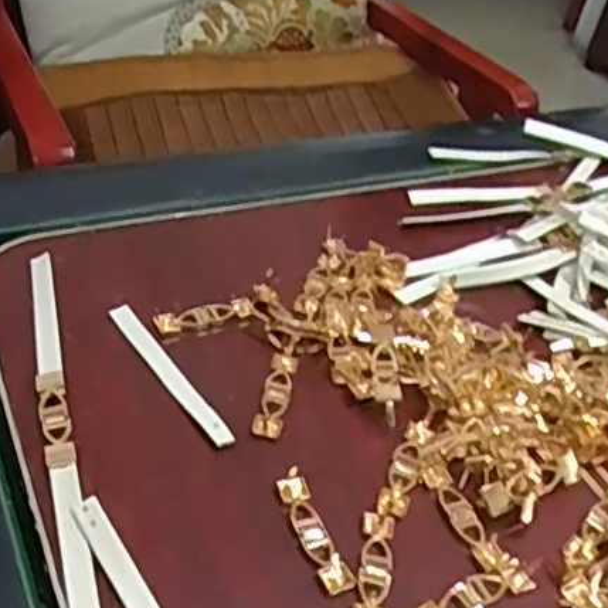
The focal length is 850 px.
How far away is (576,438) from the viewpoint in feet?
1.247

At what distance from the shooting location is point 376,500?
34.5 centimetres

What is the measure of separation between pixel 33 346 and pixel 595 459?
0.827ft

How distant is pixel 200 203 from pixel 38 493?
0.697 ft

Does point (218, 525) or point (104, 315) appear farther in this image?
point (104, 315)

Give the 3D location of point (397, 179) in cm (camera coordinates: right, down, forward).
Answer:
(5.9, -7.9, 54.4)

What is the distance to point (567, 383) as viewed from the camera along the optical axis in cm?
39.7

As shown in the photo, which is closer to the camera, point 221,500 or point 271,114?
point 221,500

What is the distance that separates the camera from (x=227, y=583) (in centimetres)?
31.3

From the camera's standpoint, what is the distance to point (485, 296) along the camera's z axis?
463 mm

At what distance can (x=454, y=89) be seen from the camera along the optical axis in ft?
3.720

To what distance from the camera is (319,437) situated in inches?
14.59

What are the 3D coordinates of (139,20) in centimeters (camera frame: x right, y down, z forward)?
(-20.4, -35.1, 104.3)

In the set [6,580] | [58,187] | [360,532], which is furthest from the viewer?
[58,187]

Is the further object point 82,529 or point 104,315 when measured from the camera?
point 104,315

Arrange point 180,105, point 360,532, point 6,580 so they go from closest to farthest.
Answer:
1. point 6,580
2. point 360,532
3. point 180,105

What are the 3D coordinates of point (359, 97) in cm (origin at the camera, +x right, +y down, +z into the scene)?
(7.2, -27.1, 112.2)

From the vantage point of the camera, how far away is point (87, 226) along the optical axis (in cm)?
45.6

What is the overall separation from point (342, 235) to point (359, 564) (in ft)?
0.680

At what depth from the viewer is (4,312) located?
0.392 m

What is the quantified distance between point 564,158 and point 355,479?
332 millimetres

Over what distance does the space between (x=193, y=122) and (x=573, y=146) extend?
0.558m

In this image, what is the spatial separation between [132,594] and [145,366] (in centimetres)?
11.3
